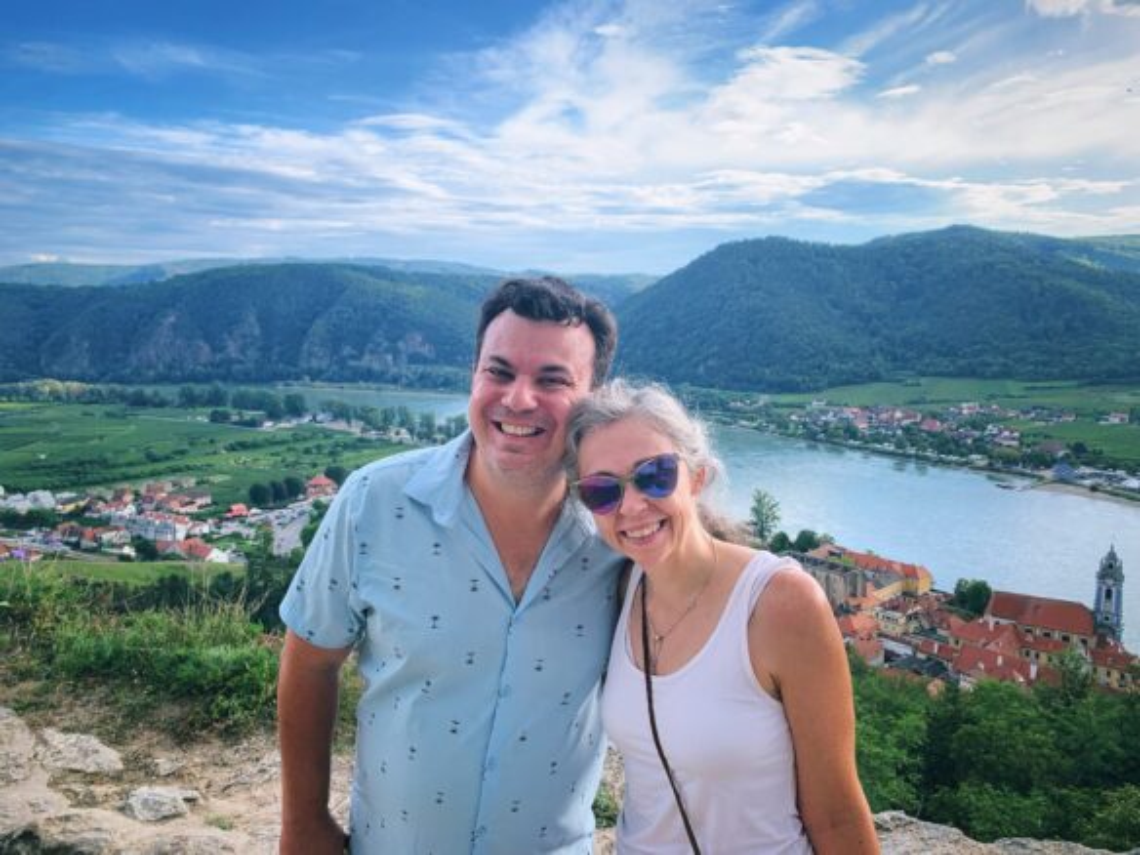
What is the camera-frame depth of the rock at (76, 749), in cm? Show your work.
Opposite edges: (40, 747), (123, 761)
Real size across the line of sight: about 23.9 cm
Size in pixels = sqrt((123 - 40)^2 + (761 - 747)^2) = 84 px
Focal length: about 800 px
Depth = focal length * real size / size in pixels = 800 * 23.9 / 84 = 227.6 cm
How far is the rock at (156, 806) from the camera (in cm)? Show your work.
Opposite edges: (123, 800), (199, 799)
Real size across the line of sight: about 19.1 cm
Size in pixels = sqrt((199 - 123)^2 + (800 - 799)^2) = 76 px
Depth = focal length * real size / size in pixels = 800 * 19.1 / 76 = 201.1 cm
